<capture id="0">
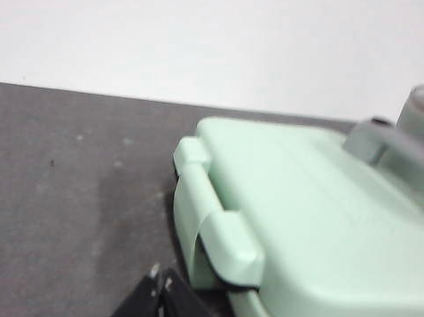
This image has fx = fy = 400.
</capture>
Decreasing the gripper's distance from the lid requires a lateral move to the right.
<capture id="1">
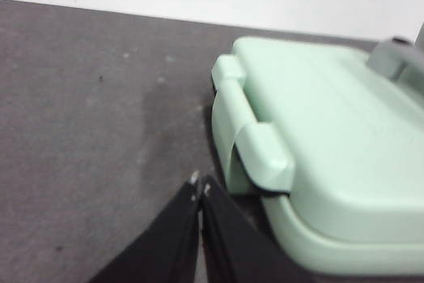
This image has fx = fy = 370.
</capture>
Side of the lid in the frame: right.
